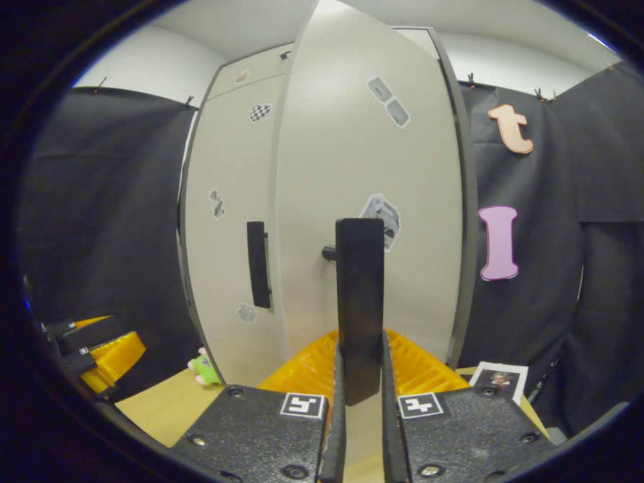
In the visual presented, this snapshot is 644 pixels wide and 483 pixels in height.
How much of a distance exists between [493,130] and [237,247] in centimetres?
104.7

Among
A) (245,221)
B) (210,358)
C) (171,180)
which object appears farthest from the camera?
(171,180)

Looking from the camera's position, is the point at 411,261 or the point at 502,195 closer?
the point at 411,261

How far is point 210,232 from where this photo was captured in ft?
1.34

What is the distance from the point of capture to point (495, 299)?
0.71 metres

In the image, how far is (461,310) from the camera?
0.917 ft

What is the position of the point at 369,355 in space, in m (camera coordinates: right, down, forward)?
(0.025, 0.076, 0.120)

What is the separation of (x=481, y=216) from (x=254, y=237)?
2.629 feet

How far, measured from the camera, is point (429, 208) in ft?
0.92

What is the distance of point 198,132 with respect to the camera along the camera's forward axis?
0.41m

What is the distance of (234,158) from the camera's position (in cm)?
38.1

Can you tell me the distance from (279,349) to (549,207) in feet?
3.58

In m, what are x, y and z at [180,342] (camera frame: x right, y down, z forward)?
(-0.828, 0.624, 1.019)

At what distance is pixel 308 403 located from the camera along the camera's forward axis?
0.06 meters

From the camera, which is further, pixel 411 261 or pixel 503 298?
pixel 503 298

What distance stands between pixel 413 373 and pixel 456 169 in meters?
0.29

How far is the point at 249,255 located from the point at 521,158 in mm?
1045

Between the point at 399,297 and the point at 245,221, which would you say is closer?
the point at 399,297

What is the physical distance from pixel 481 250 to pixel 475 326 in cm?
36.5

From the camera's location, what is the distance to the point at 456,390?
57 millimetres

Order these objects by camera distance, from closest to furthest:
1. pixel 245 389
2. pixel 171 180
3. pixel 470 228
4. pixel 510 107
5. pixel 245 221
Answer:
pixel 245 389 → pixel 470 228 → pixel 245 221 → pixel 510 107 → pixel 171 180

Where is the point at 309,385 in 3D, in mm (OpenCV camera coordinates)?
(-8, 69, 81)

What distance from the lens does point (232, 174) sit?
38.3cm
